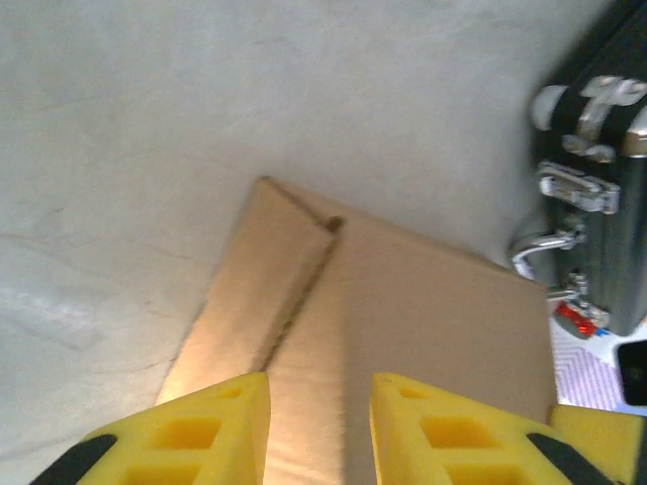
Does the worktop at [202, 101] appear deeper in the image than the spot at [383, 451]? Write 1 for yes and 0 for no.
1
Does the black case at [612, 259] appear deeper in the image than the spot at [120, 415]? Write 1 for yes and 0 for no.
1
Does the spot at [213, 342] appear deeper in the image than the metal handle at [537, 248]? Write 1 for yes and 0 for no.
0
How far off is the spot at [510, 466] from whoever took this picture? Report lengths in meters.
Maybe 0.058 m.
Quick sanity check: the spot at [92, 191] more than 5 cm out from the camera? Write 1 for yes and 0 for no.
1
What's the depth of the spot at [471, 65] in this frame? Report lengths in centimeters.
Roughly 16.8 cm from the viewpoint.
